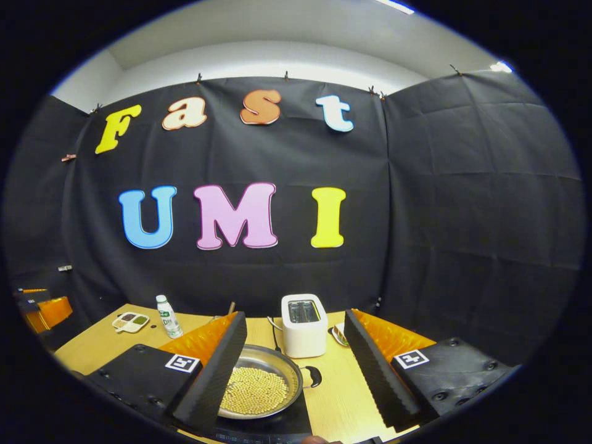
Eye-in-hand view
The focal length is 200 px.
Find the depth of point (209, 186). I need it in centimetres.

~80.7 cm

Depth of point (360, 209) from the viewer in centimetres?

~97.1 cm

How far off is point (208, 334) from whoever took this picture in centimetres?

~9.7 cm

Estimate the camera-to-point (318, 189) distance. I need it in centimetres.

~92.4 cm

